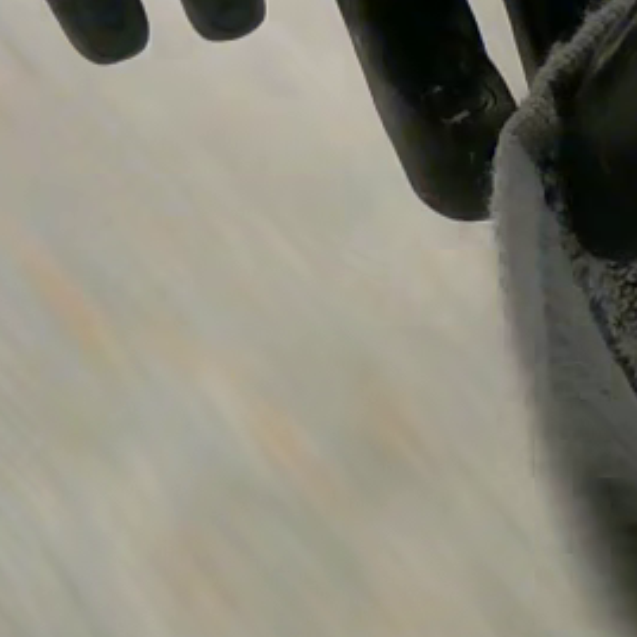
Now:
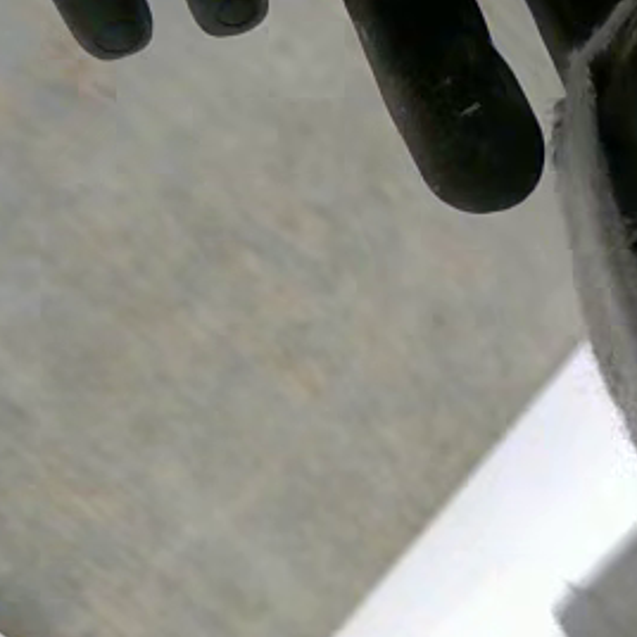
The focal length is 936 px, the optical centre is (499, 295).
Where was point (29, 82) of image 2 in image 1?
[352, 449]
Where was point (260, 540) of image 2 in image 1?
out of view
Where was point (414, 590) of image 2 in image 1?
out of view
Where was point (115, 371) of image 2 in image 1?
out of view
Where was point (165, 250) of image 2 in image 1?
out of view
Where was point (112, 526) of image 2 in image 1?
out of view
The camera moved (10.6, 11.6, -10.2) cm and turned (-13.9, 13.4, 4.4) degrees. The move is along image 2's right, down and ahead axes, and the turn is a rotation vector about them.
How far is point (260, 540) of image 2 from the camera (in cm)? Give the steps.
In image 1: out of view, so can't triangulate
Estimated depth ≈ 68.2 cm
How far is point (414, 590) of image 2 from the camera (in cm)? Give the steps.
In image 1: out of view, so can't triangulate
Estimated depth ≈ 63.9 cm
